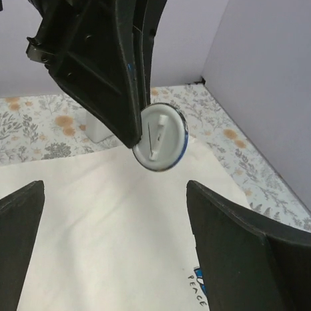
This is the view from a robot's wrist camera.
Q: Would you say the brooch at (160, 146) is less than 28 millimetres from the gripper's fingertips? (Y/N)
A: N
